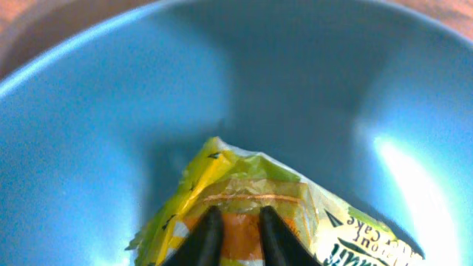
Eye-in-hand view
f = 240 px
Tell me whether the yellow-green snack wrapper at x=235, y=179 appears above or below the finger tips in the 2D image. above
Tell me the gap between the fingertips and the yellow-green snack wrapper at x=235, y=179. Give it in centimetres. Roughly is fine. 2
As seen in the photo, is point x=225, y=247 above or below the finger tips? below
